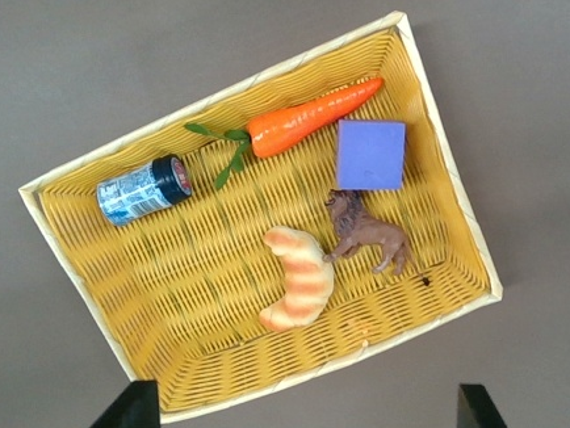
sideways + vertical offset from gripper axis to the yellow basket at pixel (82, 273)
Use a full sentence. The sideways and vertical offset from the gripper's axis to the yellow basket at pixel (82, 273) is 24.7 cm left and 4.1 cm down.
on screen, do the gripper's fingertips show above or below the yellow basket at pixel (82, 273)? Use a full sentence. In the photo, the gripper's fingertips are below the yellow basket at pixel (82, 273).
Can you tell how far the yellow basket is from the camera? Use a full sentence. The photo places the yellow basket at a depth of 49.8 cm.
